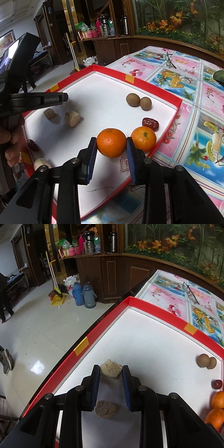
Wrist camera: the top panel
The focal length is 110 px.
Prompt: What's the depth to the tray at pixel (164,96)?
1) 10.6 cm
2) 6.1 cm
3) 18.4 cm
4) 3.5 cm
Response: 3)

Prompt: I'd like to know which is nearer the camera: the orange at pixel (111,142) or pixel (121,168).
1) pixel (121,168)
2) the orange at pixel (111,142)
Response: 2)

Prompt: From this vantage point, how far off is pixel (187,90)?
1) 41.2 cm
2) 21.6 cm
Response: 2)

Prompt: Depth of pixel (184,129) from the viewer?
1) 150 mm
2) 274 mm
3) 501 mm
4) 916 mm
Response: 1)

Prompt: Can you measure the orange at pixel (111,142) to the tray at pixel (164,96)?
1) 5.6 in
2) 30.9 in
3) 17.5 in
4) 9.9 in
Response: 1)

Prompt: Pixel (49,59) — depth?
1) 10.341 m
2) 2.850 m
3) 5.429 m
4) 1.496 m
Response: 2)

